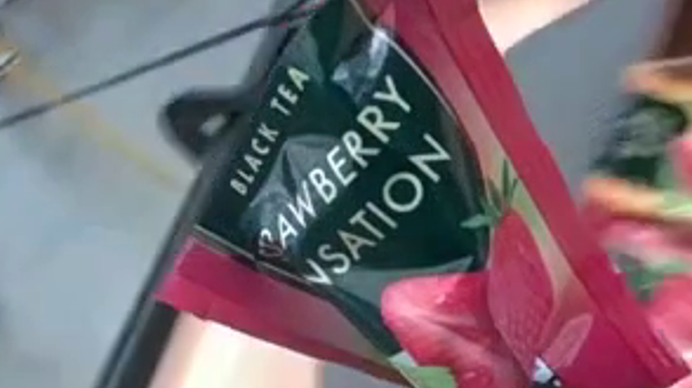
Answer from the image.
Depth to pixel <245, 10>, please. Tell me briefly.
Around 3.20 metres.
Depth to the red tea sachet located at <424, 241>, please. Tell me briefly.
Around 0.09 metres.
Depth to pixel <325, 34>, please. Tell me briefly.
Around 0.09 metres.
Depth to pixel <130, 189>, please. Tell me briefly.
Around 2.74 metres.
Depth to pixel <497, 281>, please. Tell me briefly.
Around 0.09 metres.
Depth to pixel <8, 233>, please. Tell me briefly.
Around 3.06 metres.
